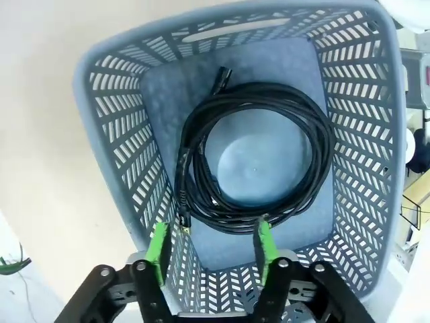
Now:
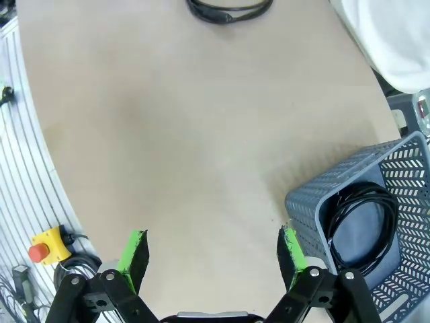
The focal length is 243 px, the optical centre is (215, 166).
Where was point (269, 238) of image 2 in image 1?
hidden
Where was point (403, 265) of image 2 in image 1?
[332, 241]
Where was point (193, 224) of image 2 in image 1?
[35, 96]
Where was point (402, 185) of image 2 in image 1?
[348, 110]
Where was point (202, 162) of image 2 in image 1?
[54, 23]
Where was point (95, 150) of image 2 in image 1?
out of view
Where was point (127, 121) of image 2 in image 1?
out of view
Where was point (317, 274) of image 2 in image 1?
on the gripper
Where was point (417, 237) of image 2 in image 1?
[358, 208]
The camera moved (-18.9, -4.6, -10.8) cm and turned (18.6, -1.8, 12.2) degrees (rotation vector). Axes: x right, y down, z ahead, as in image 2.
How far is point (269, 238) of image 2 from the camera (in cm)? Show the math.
In image 1: hidden, so can't triangulate
Depth ~ 36.7 cm
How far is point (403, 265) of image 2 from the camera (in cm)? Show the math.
In image 1: (332, 241)
Lens distortion: too large to triangulate
Depth ~ 37.3 cm
